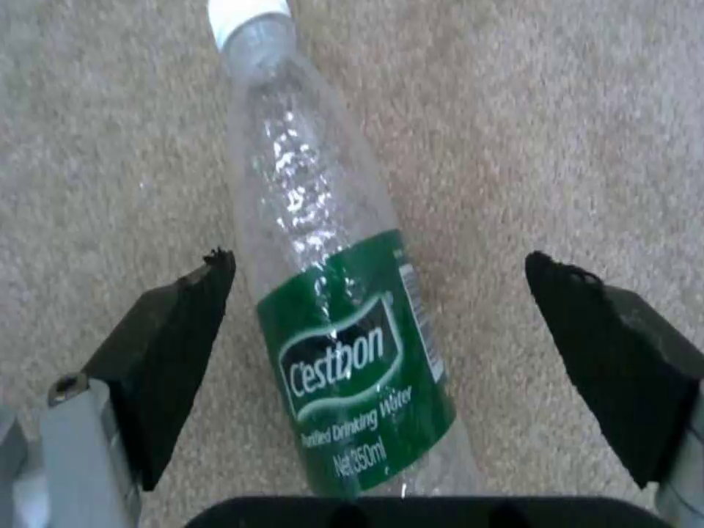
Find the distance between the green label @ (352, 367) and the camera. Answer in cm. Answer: 11.8
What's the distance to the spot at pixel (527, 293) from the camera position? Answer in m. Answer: 0.180
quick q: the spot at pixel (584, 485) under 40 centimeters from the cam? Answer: yes
